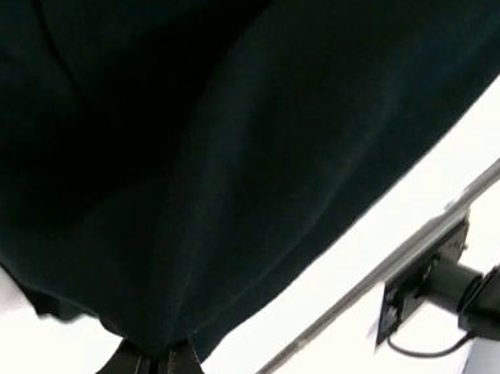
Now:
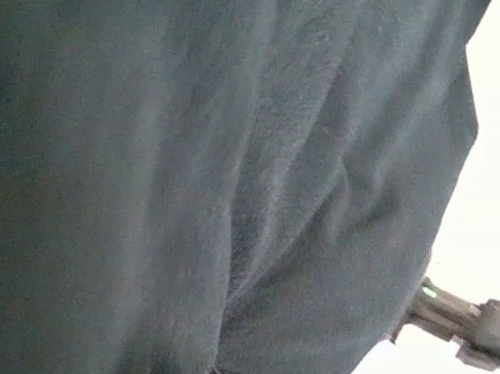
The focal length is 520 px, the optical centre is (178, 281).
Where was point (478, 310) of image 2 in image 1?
[486, 278]
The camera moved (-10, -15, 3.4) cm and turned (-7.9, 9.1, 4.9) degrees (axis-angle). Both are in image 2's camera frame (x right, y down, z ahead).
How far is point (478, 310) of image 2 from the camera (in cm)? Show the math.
Match in image 1: (486, 278)
Lens distortion: small
With the camera's turn undone = (486, 278) rotated by (7.9, -9.1, -4.9) degrees = (382, 187)
Shift in y = 187 - 310 = -123 px
Pixels from centre = 187 - 281 = -94 px
Depth = (focal length * move down - pixels from centre * move ahead) / shift = (520 * (-15) - (-94) * 3.4) / (-123) = (-7800 - (-319.6)) / (-123) = -7480.4 / (-123) = 60.8 cm
